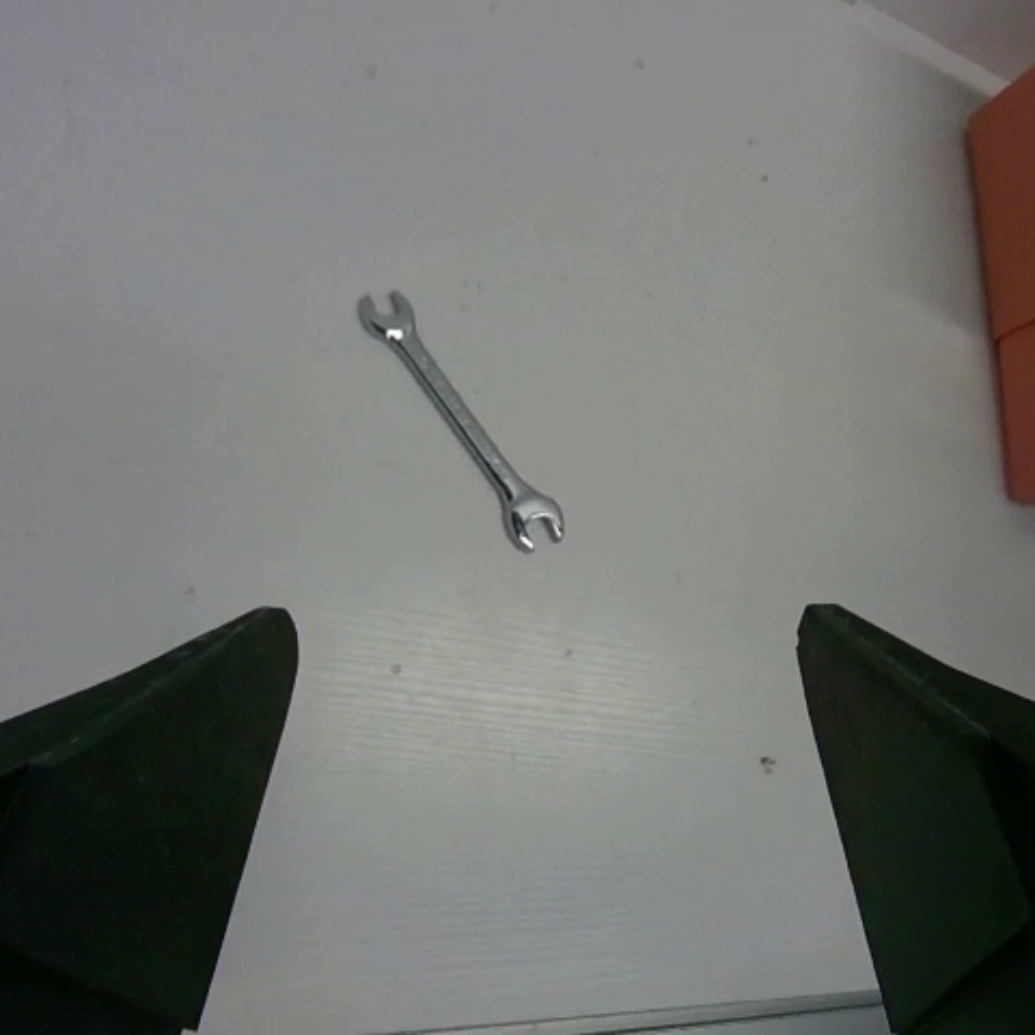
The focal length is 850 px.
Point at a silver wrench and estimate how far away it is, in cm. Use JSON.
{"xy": [395, 328], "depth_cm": 37.3}
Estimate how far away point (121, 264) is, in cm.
32.9
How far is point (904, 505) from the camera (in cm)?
50.7
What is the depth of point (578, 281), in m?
0.427
